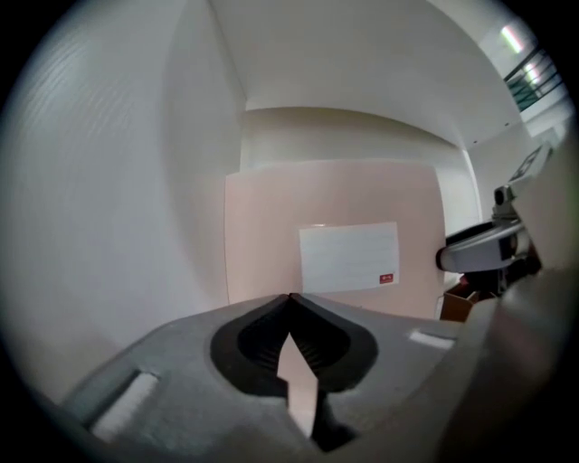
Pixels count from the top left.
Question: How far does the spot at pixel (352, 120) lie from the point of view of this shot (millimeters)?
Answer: approx. 252 millimeters

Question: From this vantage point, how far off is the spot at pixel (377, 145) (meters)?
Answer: approx. 0.246 meters

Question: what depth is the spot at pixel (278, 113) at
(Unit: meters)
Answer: approx. 0.265 meters

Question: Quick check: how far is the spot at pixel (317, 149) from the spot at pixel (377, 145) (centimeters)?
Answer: approx. 14.1 centimeters

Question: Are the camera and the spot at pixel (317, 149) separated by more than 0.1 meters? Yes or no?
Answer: yes

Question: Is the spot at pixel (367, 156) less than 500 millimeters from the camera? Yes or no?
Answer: yes

